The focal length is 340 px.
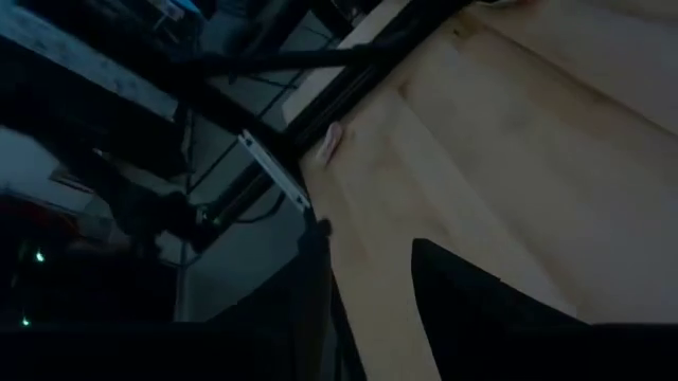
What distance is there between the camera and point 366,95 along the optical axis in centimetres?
54.0

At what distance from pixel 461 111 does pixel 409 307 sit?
23.0 cm

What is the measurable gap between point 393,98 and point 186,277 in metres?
2.41

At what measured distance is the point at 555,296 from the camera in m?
0.27

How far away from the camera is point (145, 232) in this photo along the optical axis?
1.980 ft

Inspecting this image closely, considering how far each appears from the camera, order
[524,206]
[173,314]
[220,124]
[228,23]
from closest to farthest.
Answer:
[524,206], [220,124], [228,23], [173,314]

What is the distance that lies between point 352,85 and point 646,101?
366 mm

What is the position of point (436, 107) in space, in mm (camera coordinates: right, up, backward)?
(119, 108, -432)

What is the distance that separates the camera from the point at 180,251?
2689 millimetres

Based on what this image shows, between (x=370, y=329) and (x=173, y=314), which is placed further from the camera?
(x=173, y=314)

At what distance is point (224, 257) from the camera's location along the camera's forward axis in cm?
223.2

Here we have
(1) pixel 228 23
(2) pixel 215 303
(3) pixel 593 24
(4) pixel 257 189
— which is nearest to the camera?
(3) pixel 593 24

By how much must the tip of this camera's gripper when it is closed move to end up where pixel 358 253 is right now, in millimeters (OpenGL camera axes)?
(10, -54, -309)

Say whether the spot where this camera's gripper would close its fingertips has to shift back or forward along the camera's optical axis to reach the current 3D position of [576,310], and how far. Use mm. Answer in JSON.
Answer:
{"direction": "forward", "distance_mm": 146}

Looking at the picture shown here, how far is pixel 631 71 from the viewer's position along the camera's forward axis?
29.8 centimetres

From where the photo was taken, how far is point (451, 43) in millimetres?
460

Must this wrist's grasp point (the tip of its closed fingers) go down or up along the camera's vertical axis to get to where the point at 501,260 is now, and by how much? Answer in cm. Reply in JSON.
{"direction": "down", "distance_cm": 4.1}

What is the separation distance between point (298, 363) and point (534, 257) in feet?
0.94

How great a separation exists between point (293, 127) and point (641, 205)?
0.48 metres

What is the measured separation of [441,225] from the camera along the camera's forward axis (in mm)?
359

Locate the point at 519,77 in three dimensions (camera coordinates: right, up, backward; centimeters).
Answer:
(19.2, 12.5, -37.0)

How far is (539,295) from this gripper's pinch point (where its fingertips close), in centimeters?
23.2

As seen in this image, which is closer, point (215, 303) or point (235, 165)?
point (215, 303)

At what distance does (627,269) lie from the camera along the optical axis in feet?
0.81

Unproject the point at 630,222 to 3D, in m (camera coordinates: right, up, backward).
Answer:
(0.216, -0.022, -0.255)

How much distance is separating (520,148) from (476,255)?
114mm

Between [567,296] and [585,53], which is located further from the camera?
[585,53]
